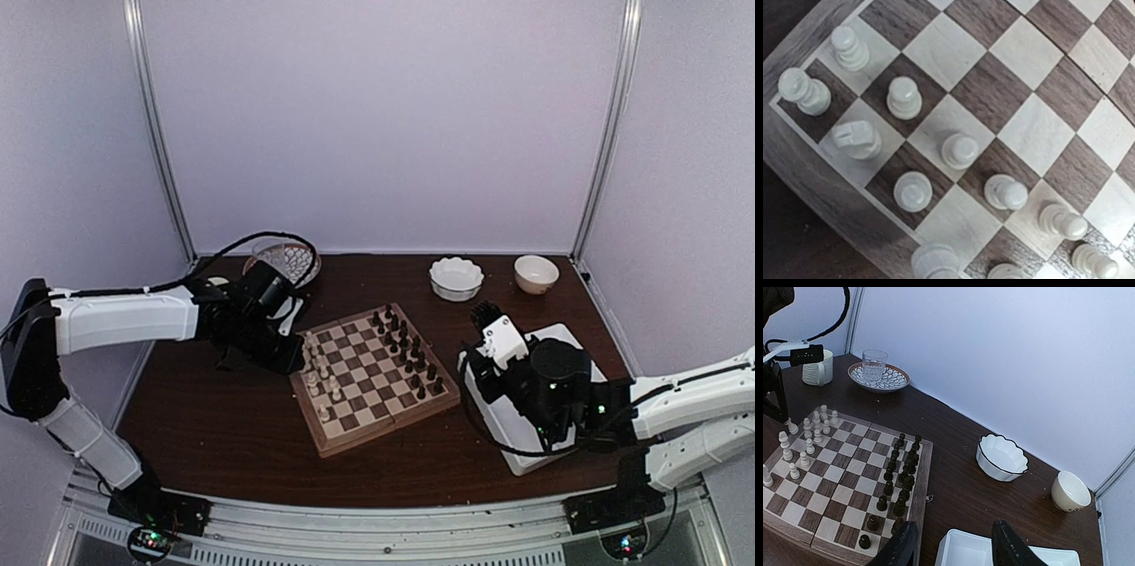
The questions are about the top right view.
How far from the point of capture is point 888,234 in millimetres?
149

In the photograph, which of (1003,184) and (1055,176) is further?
(1055,176)

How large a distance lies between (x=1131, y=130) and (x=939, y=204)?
4.40 inches

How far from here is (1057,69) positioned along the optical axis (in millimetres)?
163

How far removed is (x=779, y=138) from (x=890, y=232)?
71 mm

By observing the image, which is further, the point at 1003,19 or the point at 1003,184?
the point at 1003,19

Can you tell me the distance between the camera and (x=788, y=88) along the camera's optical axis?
0.394 ft

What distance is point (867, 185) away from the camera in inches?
5.90

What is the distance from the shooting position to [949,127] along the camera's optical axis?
0.155 m

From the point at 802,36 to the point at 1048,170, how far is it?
140mm

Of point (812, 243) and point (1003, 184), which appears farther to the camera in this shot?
point (812, 243)

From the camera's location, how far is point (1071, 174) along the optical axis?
15.9 centimetres

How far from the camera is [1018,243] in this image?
6.06 inches

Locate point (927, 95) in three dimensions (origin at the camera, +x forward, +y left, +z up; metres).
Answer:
(0.156, 0.010, 0.021)

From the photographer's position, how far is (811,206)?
14.7 centimetres

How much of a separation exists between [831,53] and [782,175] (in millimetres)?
64

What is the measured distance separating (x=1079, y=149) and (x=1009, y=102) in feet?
0.143

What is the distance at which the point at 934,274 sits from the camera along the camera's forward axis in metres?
0.109

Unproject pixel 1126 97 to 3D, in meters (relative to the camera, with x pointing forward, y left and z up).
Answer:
(0.166, -0.099, 0.024)

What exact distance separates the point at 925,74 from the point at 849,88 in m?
0.037

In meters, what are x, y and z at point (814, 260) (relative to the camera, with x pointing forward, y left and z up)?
(0.167, 0.076, -0.067)
